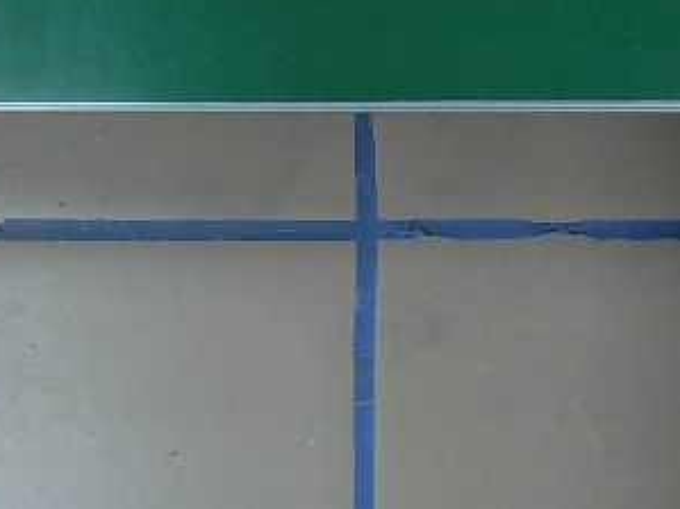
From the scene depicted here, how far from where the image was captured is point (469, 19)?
443 millimetres

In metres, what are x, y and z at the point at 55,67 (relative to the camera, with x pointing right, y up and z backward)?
(-0.117, 0.077, -0.439)

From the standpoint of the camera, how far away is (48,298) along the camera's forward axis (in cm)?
51.3

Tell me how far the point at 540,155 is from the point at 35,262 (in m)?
0.251

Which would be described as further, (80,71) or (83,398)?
(83,398)

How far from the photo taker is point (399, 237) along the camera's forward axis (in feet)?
1.689

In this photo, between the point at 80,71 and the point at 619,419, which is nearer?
the point at 80,71

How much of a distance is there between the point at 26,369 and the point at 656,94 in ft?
1.043

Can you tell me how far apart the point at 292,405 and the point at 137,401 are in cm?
7.6

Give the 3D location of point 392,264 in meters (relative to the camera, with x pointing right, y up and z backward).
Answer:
(0.026, -0.005, -0.515)

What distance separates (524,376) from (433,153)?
11.8cm

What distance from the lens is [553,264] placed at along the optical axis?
51.6cm

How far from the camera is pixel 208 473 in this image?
0.513 m

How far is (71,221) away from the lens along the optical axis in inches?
20.21

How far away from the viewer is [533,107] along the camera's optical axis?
0.446 meters

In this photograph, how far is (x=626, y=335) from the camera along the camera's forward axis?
0.516m

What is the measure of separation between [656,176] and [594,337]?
84mm

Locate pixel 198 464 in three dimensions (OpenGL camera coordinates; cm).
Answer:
(-7.0, -10.4, -51.3)

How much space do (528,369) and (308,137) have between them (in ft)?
0.513

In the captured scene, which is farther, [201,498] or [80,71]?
[201,498]

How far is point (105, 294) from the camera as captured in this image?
20.20 inches
